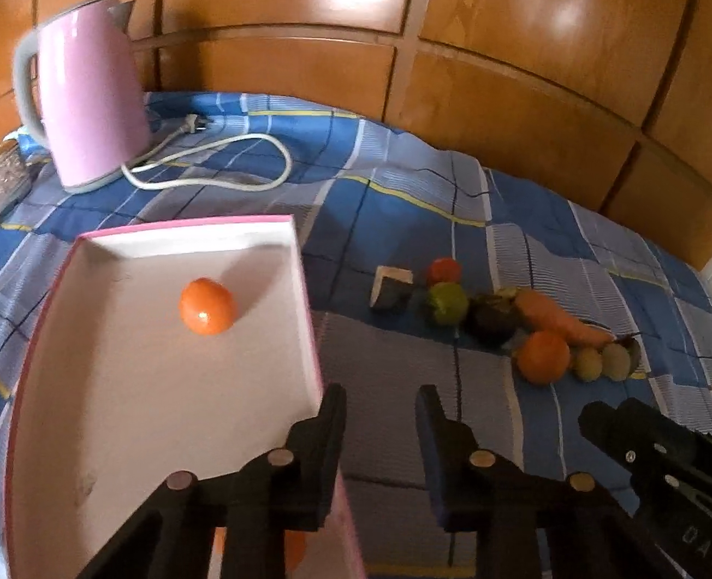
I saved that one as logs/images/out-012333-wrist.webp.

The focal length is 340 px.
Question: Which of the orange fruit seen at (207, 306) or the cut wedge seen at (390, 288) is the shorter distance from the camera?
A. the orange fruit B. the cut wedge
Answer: A. the orange fruit

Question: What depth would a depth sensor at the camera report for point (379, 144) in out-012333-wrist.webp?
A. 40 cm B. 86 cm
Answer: A. 40 cm

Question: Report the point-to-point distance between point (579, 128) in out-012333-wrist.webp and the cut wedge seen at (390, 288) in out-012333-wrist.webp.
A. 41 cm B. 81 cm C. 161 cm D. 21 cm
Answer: A. 41 cm

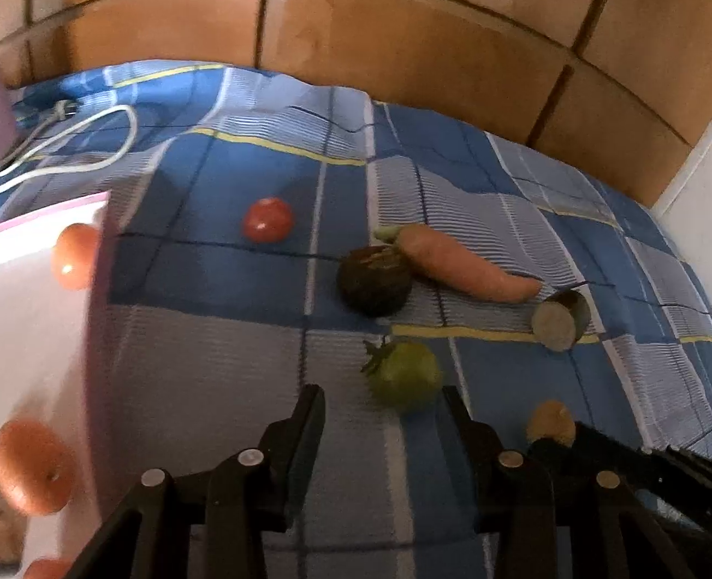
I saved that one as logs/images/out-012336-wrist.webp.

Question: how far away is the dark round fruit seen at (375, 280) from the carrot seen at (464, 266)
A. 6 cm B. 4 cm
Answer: A. 6 cm

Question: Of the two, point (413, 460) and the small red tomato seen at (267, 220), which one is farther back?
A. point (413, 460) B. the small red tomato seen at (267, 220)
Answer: B. the small red tomato seen at (267, 220)

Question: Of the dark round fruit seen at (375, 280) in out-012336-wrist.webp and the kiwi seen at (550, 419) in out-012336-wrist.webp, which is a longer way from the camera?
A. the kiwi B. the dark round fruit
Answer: B. the dark round fruit

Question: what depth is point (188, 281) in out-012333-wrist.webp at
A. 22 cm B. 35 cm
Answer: A. 22 cm

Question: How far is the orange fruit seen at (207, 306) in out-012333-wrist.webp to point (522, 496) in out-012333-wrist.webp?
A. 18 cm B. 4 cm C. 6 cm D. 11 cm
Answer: A. 18 cm

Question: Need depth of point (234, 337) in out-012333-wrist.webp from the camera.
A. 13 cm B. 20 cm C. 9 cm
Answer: B. 20 cm

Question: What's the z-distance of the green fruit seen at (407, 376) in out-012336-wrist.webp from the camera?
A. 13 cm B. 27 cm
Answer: A. 13 cm

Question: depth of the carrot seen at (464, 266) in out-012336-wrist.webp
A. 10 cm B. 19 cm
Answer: B. 19 cm

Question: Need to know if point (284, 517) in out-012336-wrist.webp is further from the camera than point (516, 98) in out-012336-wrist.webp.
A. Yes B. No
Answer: B. No

